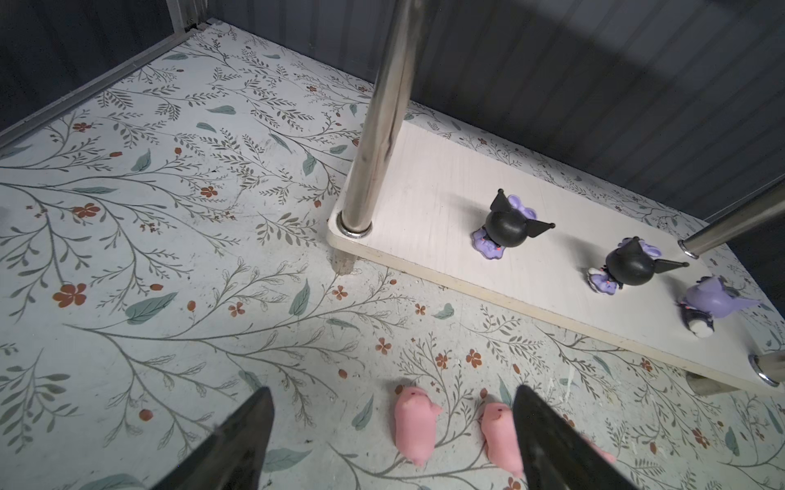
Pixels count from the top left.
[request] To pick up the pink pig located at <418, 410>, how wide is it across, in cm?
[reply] 3.0 centimetres.
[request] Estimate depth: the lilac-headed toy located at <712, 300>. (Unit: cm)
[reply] 28.4 centimetres.
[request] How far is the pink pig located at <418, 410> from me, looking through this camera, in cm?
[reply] 20.6 centimetres.
